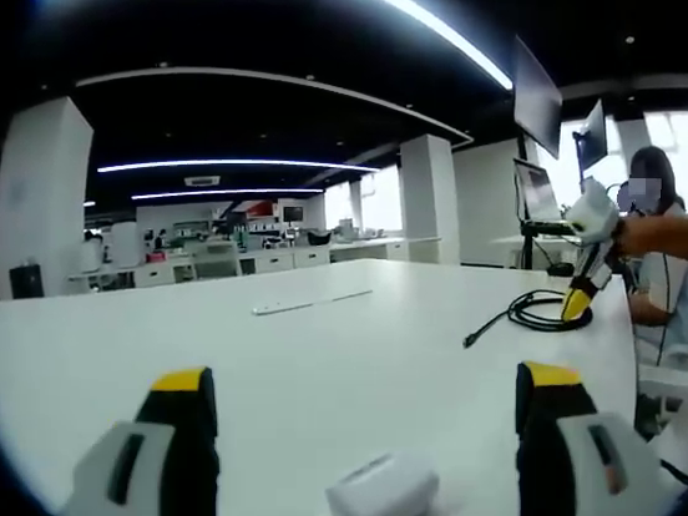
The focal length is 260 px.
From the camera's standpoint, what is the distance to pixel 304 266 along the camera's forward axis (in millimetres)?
2645

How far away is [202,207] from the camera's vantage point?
228.18 inches

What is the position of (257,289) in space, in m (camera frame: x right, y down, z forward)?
(-0.258, 0.095, 0.748)

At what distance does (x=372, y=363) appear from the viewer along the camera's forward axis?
292 millimetres

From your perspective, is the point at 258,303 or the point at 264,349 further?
the point at 258,303

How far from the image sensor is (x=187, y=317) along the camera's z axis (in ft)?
1.59

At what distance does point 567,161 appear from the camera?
295.6 cm

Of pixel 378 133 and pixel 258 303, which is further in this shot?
pixel 378 133

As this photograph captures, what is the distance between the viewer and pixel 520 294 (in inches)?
18.15

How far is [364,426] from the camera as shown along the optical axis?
18.1 cm

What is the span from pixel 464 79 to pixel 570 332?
364.8cm

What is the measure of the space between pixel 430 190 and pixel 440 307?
4.27 metres

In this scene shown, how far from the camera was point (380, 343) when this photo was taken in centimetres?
34.6

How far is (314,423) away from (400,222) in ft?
18.45

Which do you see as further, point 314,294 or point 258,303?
point 314,294

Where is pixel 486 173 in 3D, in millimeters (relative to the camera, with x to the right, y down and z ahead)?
(2869, -1693, 4551)

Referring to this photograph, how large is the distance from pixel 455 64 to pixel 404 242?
246.2 centimetres

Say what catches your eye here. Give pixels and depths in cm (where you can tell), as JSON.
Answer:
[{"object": "white table", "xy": [333, 362], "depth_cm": 30.4}, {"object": "black Type-C cable", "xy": [541, 313]}, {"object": "white charger adapter", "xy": [382, 497]}, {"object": "stand", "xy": [527, 249], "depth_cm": 86.0}, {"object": "thin flat strip", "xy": [281, 307], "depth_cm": 55.4}]
